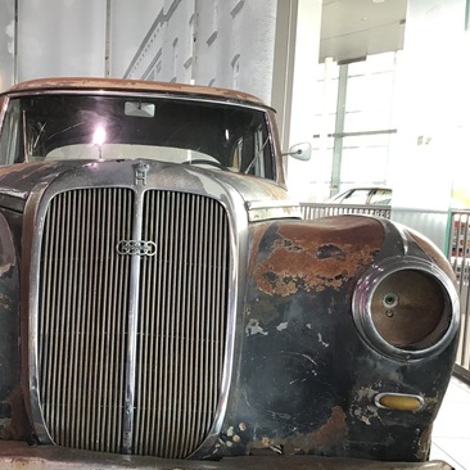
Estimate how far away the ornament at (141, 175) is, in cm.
166.0
